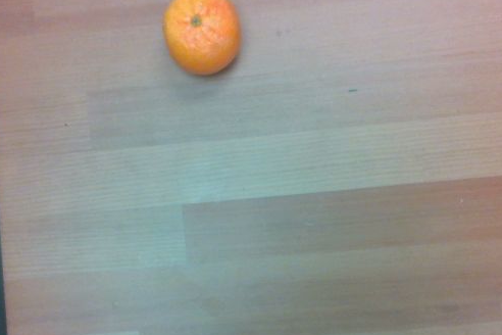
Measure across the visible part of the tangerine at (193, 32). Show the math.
Actual size ≈ 5.0 cm
Opposite edges: (163, 32), (240, 32)
Size in pixels = 240 - 163 = 77 px
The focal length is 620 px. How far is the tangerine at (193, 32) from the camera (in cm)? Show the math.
Depth = focal length · actual size / size in pixels = 620 · 5.0 / 77 = 40.3 cm
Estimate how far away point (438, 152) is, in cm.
42.1
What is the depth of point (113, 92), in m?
0.430
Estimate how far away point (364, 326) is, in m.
0.417
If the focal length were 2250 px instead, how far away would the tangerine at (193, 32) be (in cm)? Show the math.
Depth = focal length · actual size / size in pixels = 2250 · 5.0 / 77 = 146.1 cm
